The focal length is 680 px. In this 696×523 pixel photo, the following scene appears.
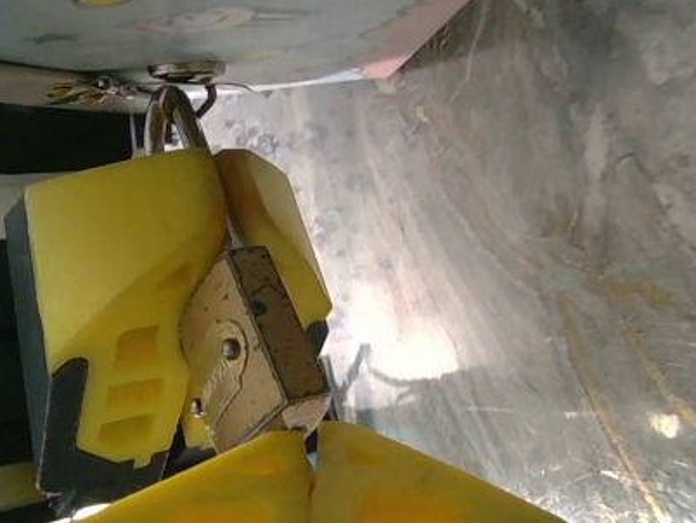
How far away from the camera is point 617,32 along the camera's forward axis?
0.080 m

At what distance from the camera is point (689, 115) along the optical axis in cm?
7.0

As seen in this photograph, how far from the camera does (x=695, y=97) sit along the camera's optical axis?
0.069 m

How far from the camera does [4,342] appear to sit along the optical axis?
145mm

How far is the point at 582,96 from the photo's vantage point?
9.1cm

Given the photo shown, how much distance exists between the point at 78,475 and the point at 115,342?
28 mm

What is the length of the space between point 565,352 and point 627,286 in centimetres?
2.4

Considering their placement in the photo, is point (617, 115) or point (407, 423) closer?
point (617, 115)

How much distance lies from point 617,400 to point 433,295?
93mm

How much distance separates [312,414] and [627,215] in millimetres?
51

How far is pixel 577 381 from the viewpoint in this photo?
106mm

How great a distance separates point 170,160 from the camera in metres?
0.110

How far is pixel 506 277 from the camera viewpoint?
0.425 feet

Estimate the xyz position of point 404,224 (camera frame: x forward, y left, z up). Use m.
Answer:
(0.209, -0.017, 0.012)

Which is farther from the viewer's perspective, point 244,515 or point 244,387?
point 244,387

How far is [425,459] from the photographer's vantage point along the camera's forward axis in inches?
3.24

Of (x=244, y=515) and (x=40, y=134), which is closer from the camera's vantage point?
(x=244, y=515)

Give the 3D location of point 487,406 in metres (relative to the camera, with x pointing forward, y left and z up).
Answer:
(0.154, -0.030, -0.031)

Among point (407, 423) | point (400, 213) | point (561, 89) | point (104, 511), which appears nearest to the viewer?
point (104, 511)

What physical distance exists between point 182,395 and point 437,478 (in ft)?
0.171

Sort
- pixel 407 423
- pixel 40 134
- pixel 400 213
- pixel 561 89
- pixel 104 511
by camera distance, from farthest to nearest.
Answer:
pixel 407 423 > pixel 400 213 > pixel 40 134 > pixel 561 89 > pixel 104 511

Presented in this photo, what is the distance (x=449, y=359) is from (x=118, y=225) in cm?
10.2

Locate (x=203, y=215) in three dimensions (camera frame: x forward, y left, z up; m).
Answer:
(0.107, 0.023, 0.007)
